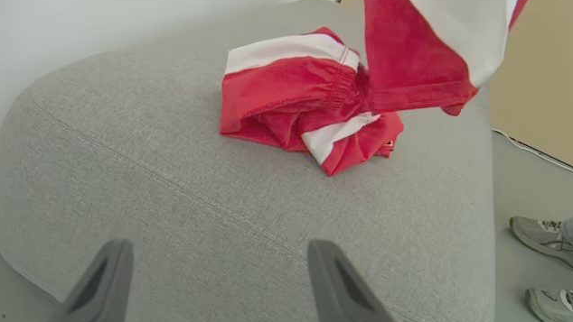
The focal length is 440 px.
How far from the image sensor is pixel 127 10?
67.3 cm

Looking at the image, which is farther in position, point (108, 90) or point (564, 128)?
point (564, 128)

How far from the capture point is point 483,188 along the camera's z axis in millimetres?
568

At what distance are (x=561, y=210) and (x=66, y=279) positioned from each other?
1.44m

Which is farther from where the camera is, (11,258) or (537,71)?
(537,71)

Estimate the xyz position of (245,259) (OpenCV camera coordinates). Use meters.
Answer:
(-0.035, 0.086, 0.374)

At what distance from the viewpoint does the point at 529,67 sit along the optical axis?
1.61 m

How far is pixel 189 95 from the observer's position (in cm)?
47.0

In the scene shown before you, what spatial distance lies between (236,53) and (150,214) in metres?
0.18

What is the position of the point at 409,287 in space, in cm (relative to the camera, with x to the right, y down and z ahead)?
(10.3, 10.6, 37.4)

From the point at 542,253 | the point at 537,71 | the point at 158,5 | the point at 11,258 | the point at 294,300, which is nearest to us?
the point at 294,300

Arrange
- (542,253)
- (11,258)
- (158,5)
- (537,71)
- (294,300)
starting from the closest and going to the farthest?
(294,300)
(11,258)
(158,5)
(542,253)
(537,71)

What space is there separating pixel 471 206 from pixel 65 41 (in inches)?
21.92

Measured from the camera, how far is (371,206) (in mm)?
418

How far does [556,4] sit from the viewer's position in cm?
151.8

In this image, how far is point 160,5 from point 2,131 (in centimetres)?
39.4

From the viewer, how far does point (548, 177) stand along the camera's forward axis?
1604mm

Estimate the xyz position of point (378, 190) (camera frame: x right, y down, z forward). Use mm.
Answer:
(89, 30, 439)

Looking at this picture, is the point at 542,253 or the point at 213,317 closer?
the point at 213,317

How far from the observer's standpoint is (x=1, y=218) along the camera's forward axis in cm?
45.1

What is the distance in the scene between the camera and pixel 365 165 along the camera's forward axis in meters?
0.46

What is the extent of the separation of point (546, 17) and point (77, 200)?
162.2 centimetres

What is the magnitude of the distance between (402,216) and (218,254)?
17.6 centimetres
